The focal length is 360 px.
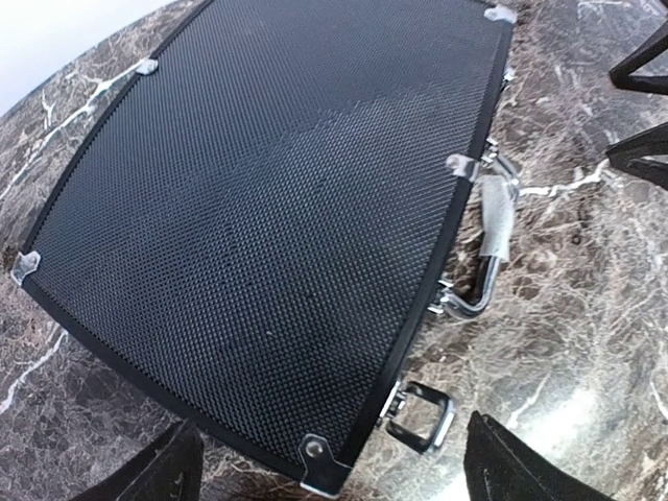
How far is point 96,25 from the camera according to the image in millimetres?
282

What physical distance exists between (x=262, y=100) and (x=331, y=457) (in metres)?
0.163

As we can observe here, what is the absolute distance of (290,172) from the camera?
0.505 feet

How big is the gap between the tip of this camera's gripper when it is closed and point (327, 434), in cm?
3.2

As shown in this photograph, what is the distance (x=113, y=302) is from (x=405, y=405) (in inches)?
6.17

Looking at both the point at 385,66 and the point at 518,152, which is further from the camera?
the point at 518,152

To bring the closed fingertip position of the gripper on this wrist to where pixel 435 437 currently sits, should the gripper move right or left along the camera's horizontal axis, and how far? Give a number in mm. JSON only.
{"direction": "right", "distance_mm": 38}

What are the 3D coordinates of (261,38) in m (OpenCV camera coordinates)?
(-0.037, -0.124, 0.182)

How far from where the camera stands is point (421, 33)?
0.579 ft

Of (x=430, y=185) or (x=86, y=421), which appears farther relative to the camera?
(x=86, y=421)

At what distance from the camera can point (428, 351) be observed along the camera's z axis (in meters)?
0.188

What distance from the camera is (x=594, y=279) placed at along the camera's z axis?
192 mm

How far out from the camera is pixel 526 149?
0.221m

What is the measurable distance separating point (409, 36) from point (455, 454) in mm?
238

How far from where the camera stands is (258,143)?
16.0 centimetres

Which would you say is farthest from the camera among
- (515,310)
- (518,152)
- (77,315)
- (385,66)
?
(518,152)

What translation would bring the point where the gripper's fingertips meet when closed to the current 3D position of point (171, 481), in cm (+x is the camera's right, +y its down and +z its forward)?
(-4.2, 0.5, -2.0)

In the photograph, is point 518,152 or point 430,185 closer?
point 430,185

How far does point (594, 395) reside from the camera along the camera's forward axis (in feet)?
0.558

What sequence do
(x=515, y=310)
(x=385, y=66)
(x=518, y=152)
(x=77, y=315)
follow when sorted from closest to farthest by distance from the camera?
(x=77, y=315) < (x=385, y=66) < (x=515, y=310) < (x=518, y=152)

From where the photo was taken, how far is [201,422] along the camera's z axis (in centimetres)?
12.5

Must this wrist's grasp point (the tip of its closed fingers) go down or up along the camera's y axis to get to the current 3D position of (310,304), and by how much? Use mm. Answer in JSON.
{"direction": "up", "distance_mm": 34}

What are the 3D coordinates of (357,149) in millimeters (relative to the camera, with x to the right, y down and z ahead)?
(14, -45, 155)

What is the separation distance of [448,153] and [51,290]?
204mm

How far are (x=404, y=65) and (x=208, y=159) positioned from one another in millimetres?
112

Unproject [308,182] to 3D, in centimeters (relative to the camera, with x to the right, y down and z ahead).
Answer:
(-0.7, -3.0, 15.2)
